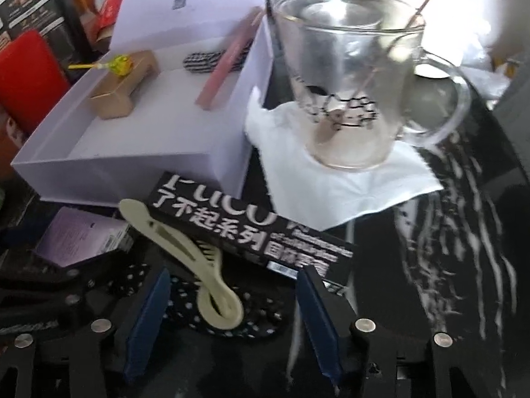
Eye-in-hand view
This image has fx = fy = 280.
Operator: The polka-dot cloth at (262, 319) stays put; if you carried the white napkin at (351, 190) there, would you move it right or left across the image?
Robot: Left.
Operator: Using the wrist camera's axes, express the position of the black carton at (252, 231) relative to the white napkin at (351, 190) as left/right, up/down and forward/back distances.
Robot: Left by 0.069 m, down by 0.022 m, back by 0.034 m.
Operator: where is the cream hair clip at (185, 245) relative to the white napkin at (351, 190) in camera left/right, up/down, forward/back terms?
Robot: Left by 0.106 m, down by 0.032 m, back by 0.017 m.
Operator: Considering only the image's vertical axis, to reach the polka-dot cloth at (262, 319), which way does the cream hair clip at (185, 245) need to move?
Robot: Down.
